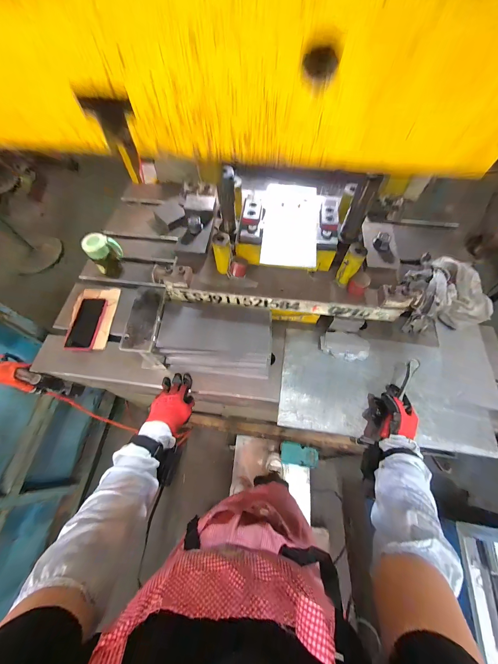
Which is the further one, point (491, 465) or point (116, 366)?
point (491, 465)

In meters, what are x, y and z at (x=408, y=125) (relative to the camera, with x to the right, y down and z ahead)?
(0.109, -0.141, 0.167)

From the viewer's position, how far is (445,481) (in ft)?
4.591

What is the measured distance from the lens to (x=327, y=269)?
0.603m

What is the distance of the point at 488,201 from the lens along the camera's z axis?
1.024 meters

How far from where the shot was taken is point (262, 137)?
18.4 cm

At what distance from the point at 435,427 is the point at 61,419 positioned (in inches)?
61.56

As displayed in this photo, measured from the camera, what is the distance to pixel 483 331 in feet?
2.311

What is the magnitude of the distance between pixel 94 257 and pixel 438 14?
792mm

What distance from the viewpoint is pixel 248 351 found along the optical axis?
603 millimetres

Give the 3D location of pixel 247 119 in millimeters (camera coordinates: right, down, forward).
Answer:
(-1, -152, 175)

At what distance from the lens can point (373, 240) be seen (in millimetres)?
625

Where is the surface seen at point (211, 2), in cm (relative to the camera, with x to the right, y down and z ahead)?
(-2.0, -17.6, 13.0)

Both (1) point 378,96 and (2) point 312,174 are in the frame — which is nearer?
(1) point 378,96

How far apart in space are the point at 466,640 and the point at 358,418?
36.8cm

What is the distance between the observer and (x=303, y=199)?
2.007 ft

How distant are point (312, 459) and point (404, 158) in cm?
128.5

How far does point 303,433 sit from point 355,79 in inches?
54.90

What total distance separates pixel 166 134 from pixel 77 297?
0.714m

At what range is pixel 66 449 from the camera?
125.6cm

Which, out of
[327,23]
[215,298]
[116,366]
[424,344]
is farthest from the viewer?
[116,366]

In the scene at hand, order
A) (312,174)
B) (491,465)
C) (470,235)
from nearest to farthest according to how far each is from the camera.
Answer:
(312,174) → (470,235) → (491,465)
